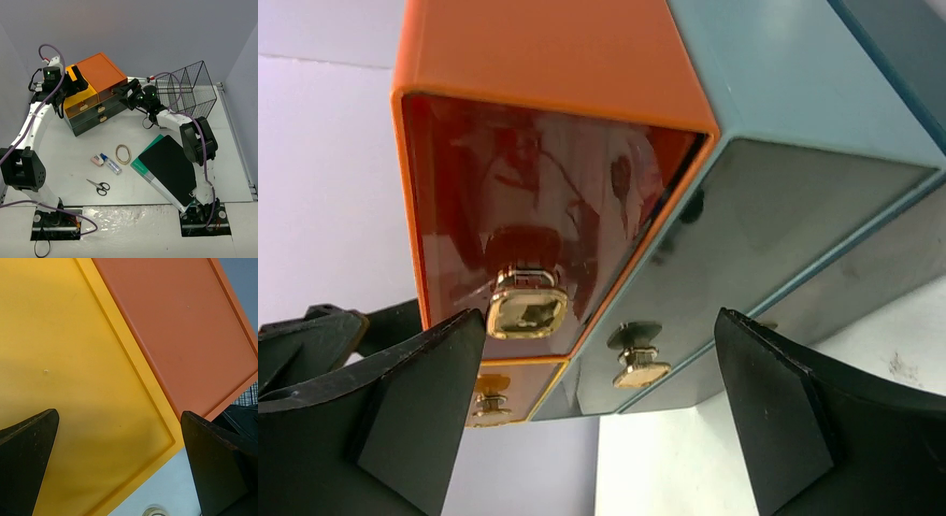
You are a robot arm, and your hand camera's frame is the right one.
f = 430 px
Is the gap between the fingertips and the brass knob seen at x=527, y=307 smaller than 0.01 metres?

no

